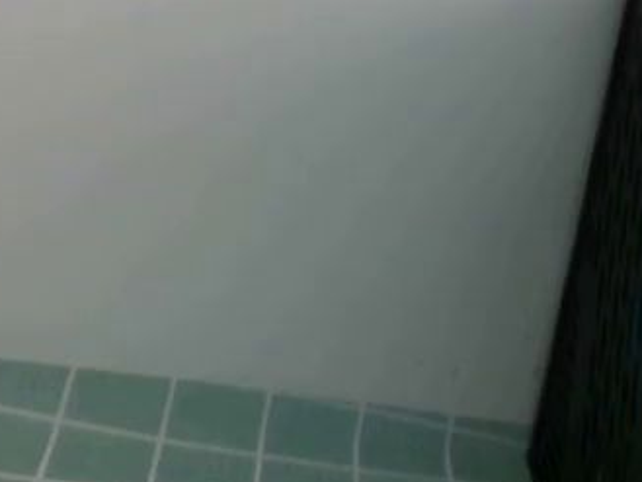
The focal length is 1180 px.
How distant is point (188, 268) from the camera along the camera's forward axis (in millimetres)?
592

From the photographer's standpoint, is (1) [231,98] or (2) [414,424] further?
(2) [414,424]

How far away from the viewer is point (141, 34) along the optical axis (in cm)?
53.5

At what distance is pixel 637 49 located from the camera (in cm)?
49.0

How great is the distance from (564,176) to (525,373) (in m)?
0.118

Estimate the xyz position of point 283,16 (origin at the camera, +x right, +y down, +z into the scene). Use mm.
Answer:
(-16, -98, 530)

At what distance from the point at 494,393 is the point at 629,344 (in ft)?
0.538

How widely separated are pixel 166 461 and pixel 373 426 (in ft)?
0.368

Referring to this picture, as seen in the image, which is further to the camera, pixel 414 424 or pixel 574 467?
pixel 414 424

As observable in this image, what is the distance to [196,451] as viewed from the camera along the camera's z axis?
58.4cm

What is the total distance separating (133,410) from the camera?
1.969 ft

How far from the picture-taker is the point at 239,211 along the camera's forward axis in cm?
57.7

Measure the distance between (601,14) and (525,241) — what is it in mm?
119

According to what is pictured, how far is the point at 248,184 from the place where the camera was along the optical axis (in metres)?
0.569

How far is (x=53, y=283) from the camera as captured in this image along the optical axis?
59.6 centimetres

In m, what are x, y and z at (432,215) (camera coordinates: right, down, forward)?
(0.054, -0.012, 0.577)
